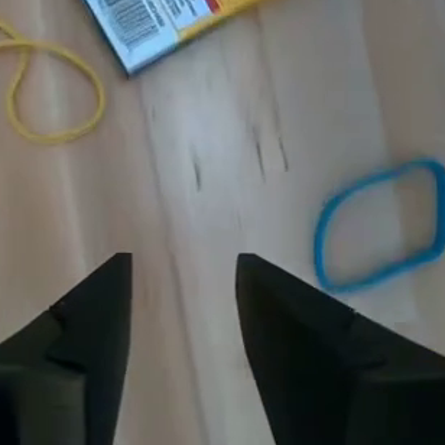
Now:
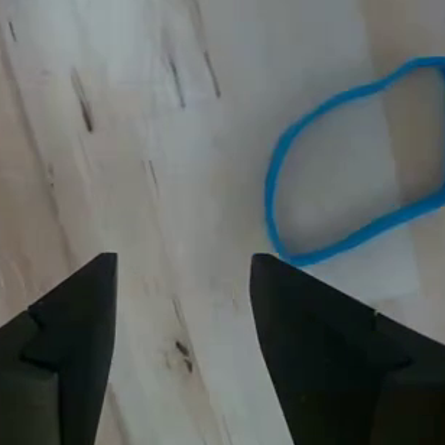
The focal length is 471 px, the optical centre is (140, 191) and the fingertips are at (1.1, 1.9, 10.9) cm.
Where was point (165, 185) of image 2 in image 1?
[246, 230]
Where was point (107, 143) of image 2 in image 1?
[209, 198]
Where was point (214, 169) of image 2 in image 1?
[281, 221]
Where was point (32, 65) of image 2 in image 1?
[164, 139]
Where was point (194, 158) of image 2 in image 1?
[268, 212]
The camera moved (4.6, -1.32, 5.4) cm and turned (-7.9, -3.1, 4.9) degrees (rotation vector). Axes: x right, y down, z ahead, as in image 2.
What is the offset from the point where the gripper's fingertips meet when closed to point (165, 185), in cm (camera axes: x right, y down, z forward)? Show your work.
Same point in image 1: (246, 230)
Lens distortion: small
Without the rotation = (246, 230) rotated by (7.9, 3.1, -4.9) degrees = (273, 155)
Parallax in x = 273 − 165 = 108 px
Pixels from centre = 273 − 140 = 133 px
Depth = (focal length × move right − pixels from centre × move ahead) ÷ parallax = (471 × 4.6 − 133 × 5.4) ÷ 108 = (2166.6 − 718.2) ÷ 108 = 1448.4 ÷ 108 = 13.4 cm
Right of the camera = (x − centre x) × depth ÷ focal length = (165 − 140) × 13.4 ÷ 471 = 0.7 cm
Down from the camera = (y − centre y) × depth ÷ focal length = (185 − 191) × 13.4 ÷ 471 = -0.2 cm
Offset = (right, down, depth) − fingertips = (0.7, -0.2, 13.4) − (1.1, 1.9, 10.9) = (-0.4, -2.1, 2.5) cm
Is that point where the fingertips would close? no
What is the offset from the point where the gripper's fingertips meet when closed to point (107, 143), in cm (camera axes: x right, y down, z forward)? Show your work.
Same point in image 1: (209, 198)
Lens distortion: small
Without the rotation = (209, 198) rotated by (7.9, 3.1, -4.9) degrees = (234, 125)
Parallax in x = 234 − 107 = 127 px
Pixels from centre = 234 − 140 = 94 px
Depth = (focal length × move right − pixels from centre × move ahead) ÷ parallax = (471 × 4.6 − 94 × 5.4) ÷ 127 = (2166.6 − 507.6) ÷ 127 = 1659 ÷ 127 = 13.1 cm
Right of the camera = (x − centre x) × depth ÷ focal length = (107 − 140) × 13.1 ÷ 471 = -0.9 cm
Down from the camera = (y − centre y) × depth ÷ focal length = (143 − 191) × 13.1 ÷ 471 = -1.3 cm
Offset = (right, down, depth) − fingertips = (-0.9, -1.3, 13.1) − (1.1, 1.9, 10.9) = (-2.0, -3.2, 2.2) cm
Is that point where the fingertips would close? no
